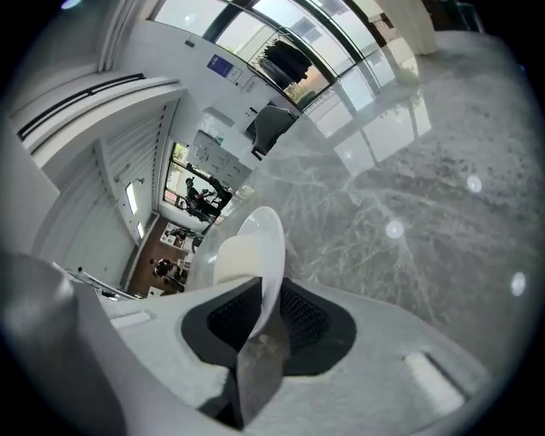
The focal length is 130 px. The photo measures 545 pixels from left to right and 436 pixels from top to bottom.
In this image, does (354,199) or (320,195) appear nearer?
(354,199)

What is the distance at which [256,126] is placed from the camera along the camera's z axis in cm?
116.5

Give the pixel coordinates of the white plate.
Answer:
(269, 243)

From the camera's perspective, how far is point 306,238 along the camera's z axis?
0.12m

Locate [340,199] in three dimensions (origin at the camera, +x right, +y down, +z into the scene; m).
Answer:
(0.064, -0.015, 0.107)

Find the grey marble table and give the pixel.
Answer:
(425, 195)

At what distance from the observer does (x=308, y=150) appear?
0.601 feet

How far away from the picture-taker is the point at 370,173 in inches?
3.57

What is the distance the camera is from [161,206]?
4.66 metres

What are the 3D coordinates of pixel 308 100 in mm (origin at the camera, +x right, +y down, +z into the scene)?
(829, -2459, 2106)

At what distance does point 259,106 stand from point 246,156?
1067mm

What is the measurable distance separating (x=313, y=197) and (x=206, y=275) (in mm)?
321

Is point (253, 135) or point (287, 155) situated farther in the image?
point (253, 135)

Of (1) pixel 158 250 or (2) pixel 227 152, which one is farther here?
(1) pixel 158 250

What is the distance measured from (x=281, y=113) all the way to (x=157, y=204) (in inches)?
246.50

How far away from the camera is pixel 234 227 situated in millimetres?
284

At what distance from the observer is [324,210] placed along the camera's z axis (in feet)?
0.38

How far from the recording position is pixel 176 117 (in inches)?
84.41

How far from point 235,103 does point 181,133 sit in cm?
155.8
